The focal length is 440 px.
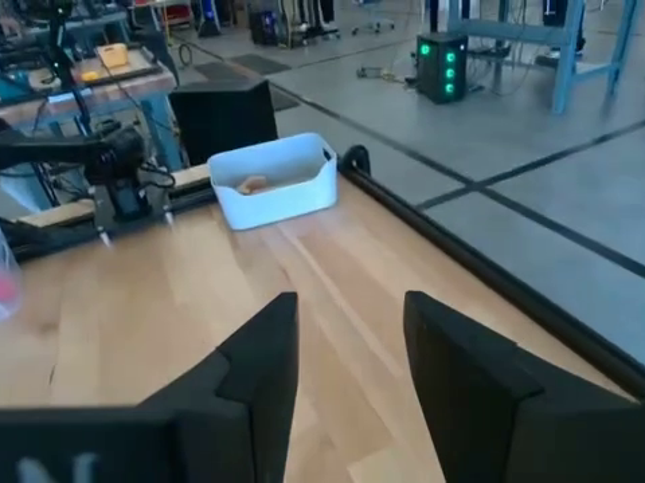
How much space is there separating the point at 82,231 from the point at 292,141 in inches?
15.07

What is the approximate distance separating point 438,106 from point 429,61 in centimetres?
39.3

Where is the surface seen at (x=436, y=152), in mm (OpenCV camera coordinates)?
(720, -570, 2767)

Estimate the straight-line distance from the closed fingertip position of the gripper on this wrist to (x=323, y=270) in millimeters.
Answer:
466

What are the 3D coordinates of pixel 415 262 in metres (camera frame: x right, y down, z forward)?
(0.120, 0.027, 0.565)

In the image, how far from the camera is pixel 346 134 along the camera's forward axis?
10.450 feet

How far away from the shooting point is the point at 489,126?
9.905ft

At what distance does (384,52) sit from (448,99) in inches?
66.05

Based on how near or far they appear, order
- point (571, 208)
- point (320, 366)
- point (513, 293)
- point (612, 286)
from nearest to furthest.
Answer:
point (320, 366) < point (513, 293) < point (612, 286) < point (571, 208)

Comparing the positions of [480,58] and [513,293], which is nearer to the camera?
[513,293]

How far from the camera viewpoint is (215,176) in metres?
0.73

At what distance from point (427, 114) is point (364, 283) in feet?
10.16

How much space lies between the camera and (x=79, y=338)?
1.702 ft

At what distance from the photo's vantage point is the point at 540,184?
2.30 meters

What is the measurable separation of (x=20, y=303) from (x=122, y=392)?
27.0cm

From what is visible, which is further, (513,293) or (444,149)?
(444,149)

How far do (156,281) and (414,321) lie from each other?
1.822 feet

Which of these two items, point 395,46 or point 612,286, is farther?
point 395,46

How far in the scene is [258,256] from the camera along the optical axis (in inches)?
24.36

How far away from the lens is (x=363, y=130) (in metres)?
3.22

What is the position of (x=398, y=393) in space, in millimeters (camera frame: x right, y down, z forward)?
(71, 142, 406)

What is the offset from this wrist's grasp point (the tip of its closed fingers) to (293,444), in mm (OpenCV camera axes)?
(-35, 158, 266)

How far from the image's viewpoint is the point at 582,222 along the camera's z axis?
1976 mm

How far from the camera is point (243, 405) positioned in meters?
0.06

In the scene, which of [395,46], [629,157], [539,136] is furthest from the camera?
[395,46]

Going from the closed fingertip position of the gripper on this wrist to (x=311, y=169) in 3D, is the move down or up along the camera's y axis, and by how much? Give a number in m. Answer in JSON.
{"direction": "up", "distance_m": 0.150}

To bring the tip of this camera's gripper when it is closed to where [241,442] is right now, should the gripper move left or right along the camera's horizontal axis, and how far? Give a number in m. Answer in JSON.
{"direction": "left", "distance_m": 0.020}
